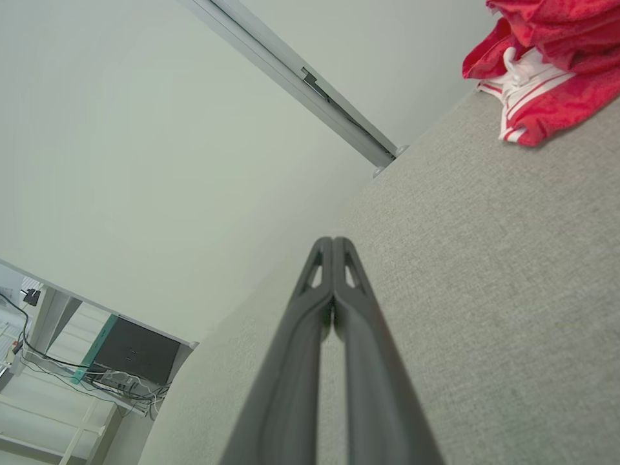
Estimate depth: the surface at x=459, y=297. Roughly 196 millimeters.
Distance of the surface at x=420, y=157 from the lens? Roughly 348 millimeters.
Could you estimate how far the surface at x=530, y=343 is from the camera? Roughly 149 millimeters.
Would the surface at x=123, y=435 be farther from the viewpoint than the surface at x=77, y=61? Yes.
Estimate how far from the lens the surface at x=448, y=296 is. Roughly 204 millimeters.
Find the distance between the surface at x=589, y=436 and the surface at x=123, y=435. Roughly 3332 millimeters.
